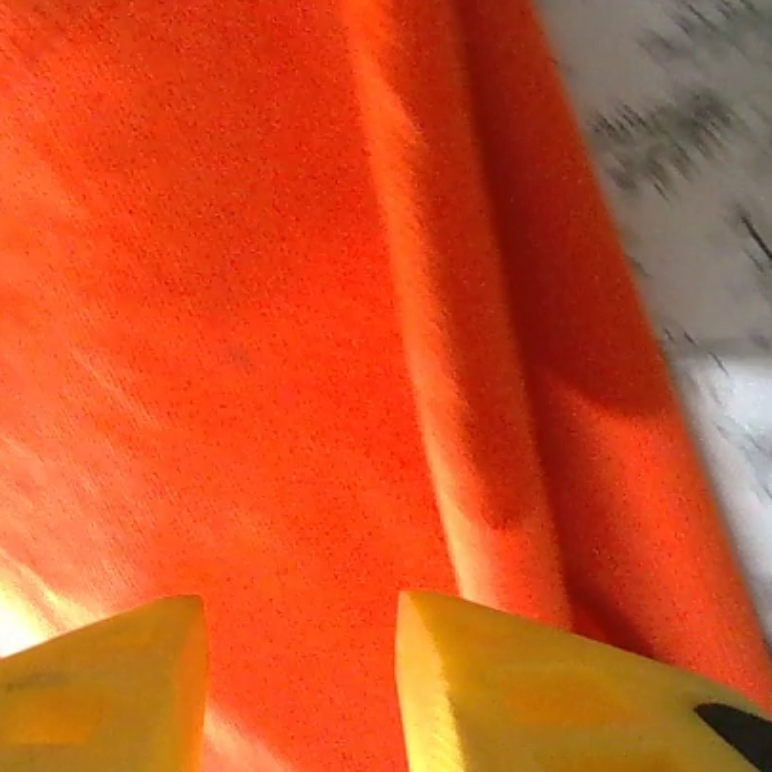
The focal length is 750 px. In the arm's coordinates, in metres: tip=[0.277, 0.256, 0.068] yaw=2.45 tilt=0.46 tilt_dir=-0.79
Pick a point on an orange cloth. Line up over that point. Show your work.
Orange cloth: pixel (159, 250)
Spot straight below the gripper: (413, 460)
Offset right in the image ≈ -0.047 m
Offset up in the image ≈ 0.034 m
Image right, in the arm's axes = (cos(yaw), sin(yaw)) = (cos(2.45), sin(2.45)) = (-0.770, 0.638)
Image up, in the arm's axes = (-sin(yaw), cos(yaw)) = (-0.638, -0.770)
Move = offset right × image right + offset up × image up = -0.047 × (-0.770, 0.638) + 0.034 × (-0.638, -0.770) = (0.014, -0.056) m
Target = tip + move = (0.277, 0.256) + (0.014, -0.056) = (0.291, 0.200) m
Length of the move = √(0.014² + (-0.056)²) = 0.058 m
Lined up before moving (within 0.02 m)? 0.058 ≥ 0.02, so no
